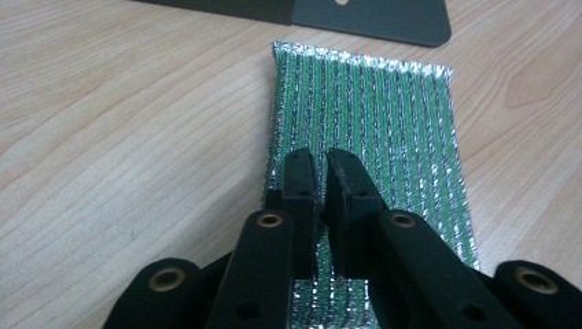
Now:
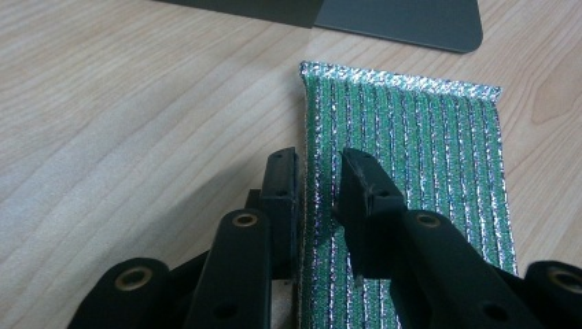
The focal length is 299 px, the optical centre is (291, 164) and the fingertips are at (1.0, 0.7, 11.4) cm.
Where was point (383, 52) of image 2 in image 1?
[355, 44]
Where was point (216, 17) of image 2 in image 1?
[210, 16]
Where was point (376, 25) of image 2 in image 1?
[347, 22]
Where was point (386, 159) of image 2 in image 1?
[343, 130]
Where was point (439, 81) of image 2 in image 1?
[397, 61]
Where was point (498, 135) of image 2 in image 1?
[450, 110]
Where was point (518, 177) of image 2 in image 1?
[491, 152]
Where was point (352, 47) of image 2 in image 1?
[325, 40]
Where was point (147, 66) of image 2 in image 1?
[149, 49]
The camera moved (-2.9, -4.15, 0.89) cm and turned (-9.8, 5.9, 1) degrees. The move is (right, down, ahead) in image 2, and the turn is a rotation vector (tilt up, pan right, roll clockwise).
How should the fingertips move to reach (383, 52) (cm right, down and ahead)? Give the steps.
Match in image 1: (355, 44)
Lens distortion: small
Without the rotation = (355, 44) rotated by (9.8, -5.9, -1) degrees = (325, -19)
Parallax in y = -19 - 52 = -71 px
Pixels from centre = -19 - 164 = -183 px
Depth = (focal length * move down - pixels from centre * move ahead) / parallax = (299 * (-4.15) - (-183) * 0.89) / (-71) = (-1240.85 - (-162.87)) / (-71) = -1077.98 / (-71) = 15.2 cm
Right of the camera = (x - centre x) * depth / focal length = (383 - 291) * 15.2 / 299 = 4.7 cm
Down from the camera = (y - centre y) * depth / focal length = (52 - 164) * 15.2 / 299 = -5.7 cm
From the fingertips = (right, down, depth) - fingertips = (4.7, -5.7, 15.2) - (1.0, 0.7, 11.4) = (3.7, -6.4, 3.8) cm
Would closing now pinch that exact spot? no
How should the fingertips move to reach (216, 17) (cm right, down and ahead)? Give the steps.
Match in image 1: (210, 16)
Lens distortion: small
Without the rotation = (210, 16) rotated by (9.8, -5.9, -1) degrees = (161, -60)
Parallax in y = -60 - 17 = -77 px
Pixels from centre = -60 - 164 = -224 px
Depth = (focal length * move down - pixels from centre * move ahead) / parallax = (299 * (-4.15) - (-224) * 0.89) / (-77) = (-1240.85 - (-199.36)) / (-77) = -1041.49 / (-77) = 13.5 cm
Right of the camera = (x - centre x) * depth / focal length = (216 - 291) * 13.5 / 299 = -3.4 cm
Down from the camera = (y - centre y) * depth / focal length = (17 - 164) * 13.5 / 299 = -6.6 cm
From the fingertips = (right, down, depth) - fingertips = (-3.4, -6.6, 13.5) - (1.0, 0.7, 11.4) = (-4.4, -7.3, 2.1) cm
Would closing now pinch that exact spot? no
